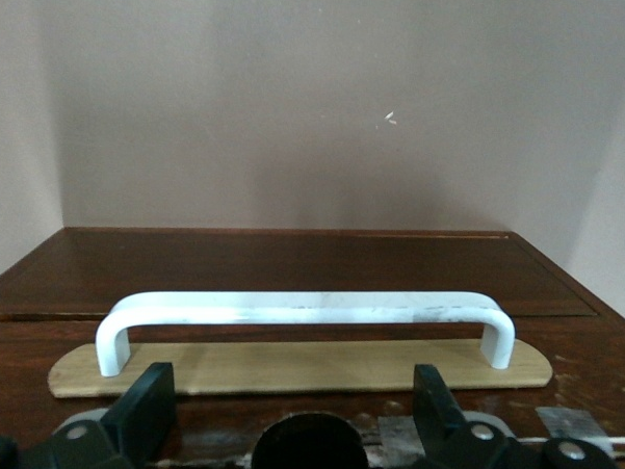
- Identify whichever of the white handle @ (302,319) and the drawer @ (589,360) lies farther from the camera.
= drawer
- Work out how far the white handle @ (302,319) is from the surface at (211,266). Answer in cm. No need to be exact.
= 11
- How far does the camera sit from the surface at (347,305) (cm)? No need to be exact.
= 16
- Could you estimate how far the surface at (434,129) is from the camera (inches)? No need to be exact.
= 11
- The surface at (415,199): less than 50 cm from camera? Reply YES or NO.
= YES
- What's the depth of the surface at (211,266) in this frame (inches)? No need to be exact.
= 10
